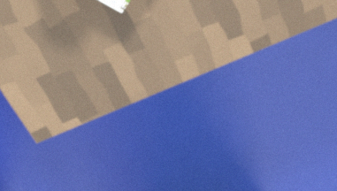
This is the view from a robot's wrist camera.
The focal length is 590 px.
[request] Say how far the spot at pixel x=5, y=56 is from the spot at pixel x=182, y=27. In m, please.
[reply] About 0.17 m.
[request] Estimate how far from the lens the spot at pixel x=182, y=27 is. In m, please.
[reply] Approximately 0.55 m.
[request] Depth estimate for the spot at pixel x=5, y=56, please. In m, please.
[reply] Roughly 0.54 m from the viewpoint.
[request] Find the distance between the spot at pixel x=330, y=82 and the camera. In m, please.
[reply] Roughly 1.72 m from the viewpoint.
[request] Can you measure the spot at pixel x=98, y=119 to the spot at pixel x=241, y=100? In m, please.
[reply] Roughly 0.41 m in a straight line.
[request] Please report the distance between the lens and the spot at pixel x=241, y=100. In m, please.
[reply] I'd say 1.71 m.
